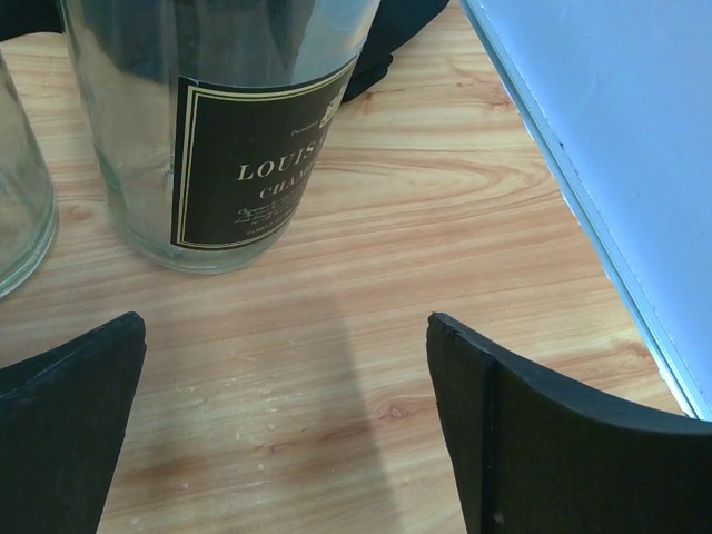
tool tip to the dark label at x=227, y=111 along axis (cm)	2.1
the dark label at x=227, y=111 lateral offset (cm; use signs: + is right)	-1.3
